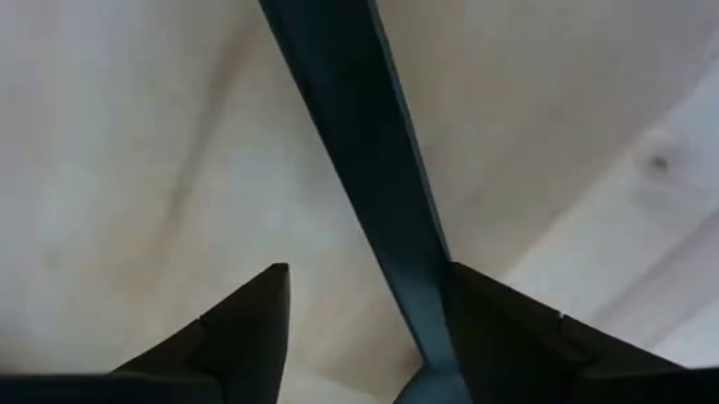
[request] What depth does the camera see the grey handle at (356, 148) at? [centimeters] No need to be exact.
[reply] 9
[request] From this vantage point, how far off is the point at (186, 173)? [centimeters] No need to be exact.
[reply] 12
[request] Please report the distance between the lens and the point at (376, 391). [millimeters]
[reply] 163
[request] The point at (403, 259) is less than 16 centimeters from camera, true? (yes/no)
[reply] yes
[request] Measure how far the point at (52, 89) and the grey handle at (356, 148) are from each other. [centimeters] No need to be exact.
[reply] 8
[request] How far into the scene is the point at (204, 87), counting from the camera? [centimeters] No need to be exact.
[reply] 10
